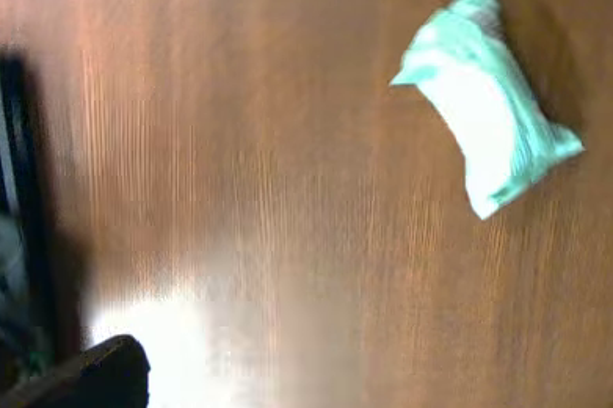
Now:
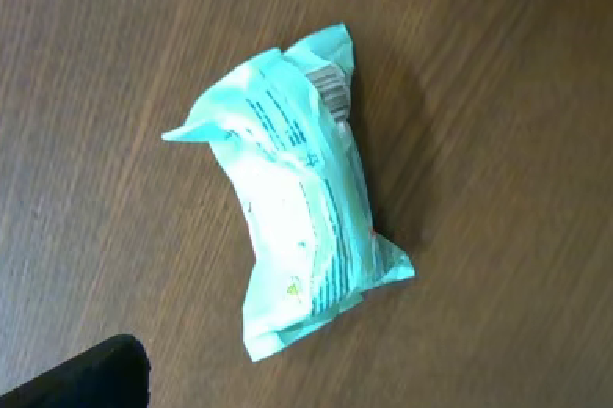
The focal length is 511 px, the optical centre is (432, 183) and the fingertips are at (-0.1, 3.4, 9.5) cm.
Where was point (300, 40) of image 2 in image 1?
out of view
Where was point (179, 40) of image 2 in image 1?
[385, 26]
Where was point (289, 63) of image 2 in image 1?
[454, 14]
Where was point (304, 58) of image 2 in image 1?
[463, 9]
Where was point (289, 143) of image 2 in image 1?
[467, 59]
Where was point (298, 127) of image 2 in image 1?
[470, 49]
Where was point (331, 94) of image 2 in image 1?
[488, 26]
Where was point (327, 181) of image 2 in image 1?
[497, 79]
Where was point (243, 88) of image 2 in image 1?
[429, 37]
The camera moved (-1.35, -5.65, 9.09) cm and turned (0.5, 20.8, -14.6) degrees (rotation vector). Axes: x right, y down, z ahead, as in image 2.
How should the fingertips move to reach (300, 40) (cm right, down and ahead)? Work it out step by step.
Same point in image 1: out of view, so can't triangulate
Estimated depth ≈ 21.1 cm
Right of the camera = (x − centre x) × depth / focal length = (300 − 432) × 21.1 / 511 = -5.5 cm
Down from the camera = (y − centre y) × depth / focal length = (40 − 183) × 21.1 / 511 = -5.9 cm
Offset = (right, down, depth) − fingertips = (-5.5, -5.9, 21.1) − (-0.1, 3.4, 9.5) = (-5.4, -9.3, 11.6) cm
If I closed now, would that point be between the fingertips? no
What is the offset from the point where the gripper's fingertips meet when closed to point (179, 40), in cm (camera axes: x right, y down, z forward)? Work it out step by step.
Same point in image 1: (385, 26)
Lens distortion: small
Without the rotation = (385, 26) rotated by (-0.5, -20.8, 14.6) degrees = (232, -16)
Disparity in y = -16 − 40 = -56 px
Pixels from centre = -16 − 183 = -199 px
Depth = (focal length × move down − pixels from centre × move ahead) / disparity = (511 × (-5.65) − (-199) × 9.09) / (-56) = (-2887.15 − (-1808.91)) / (-56) = -1078.24 / (-56) = 19.3 cm
Right of the camera = (x − centre x) × depth / focal length = (179 − 432) × 19.3 / 511 = -9.6 cm
Down from the camera = (y − centre y) × depth / focal length = (40 − 183) × 19.3 / 511 = -5.4 cm
Offset = (right, down, depth) − fingertips = (-9.6, -5.4, 19.3) − (-0.1, 3.4, 9.5) = (-9.5, -8.8, 9.8) cm
If I closed now, would that point be between the fingertips? no
